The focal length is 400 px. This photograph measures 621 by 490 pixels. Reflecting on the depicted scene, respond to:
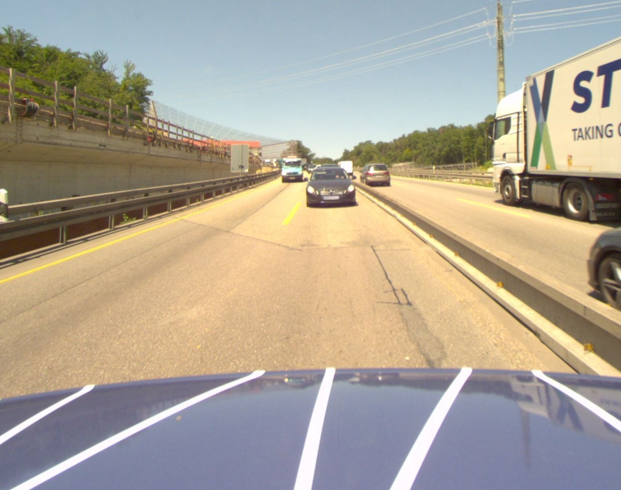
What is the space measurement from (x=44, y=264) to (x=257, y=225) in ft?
16.6

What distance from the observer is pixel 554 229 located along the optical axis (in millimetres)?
9606

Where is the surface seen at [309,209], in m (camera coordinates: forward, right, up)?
(14.90, 0.00, 1.33)

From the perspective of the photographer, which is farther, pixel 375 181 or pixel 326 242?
pixel 375 181

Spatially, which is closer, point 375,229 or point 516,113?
point 375,229

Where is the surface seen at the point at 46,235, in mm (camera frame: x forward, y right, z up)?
(8203, -5098, 242)

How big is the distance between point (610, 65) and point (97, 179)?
20217 millimetres

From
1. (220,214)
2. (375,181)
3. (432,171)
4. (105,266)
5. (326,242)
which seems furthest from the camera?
(432,171)

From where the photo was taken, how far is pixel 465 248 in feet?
18.4

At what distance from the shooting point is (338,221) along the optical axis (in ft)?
39.0

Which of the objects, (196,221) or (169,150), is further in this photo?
(169,150)

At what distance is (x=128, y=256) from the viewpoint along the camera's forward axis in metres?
8.17

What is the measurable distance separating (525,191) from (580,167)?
2951mm

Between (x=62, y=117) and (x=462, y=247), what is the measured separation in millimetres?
15363

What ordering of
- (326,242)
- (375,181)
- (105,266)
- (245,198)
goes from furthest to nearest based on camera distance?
1. (375,181)
2. (245,198)
3. (326,242)
4. (105,266)

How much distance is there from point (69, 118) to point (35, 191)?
9.62 ft

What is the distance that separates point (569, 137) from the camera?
9.17 meters

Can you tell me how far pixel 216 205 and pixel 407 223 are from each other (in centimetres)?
1085

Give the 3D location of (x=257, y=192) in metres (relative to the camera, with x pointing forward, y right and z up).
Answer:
(25.39, -3.27, 3.37)

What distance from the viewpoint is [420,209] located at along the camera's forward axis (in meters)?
14.3

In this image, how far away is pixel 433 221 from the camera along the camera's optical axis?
37.4 feet

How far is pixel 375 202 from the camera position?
1556 centimetres

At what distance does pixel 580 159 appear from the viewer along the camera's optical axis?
29.0 feet
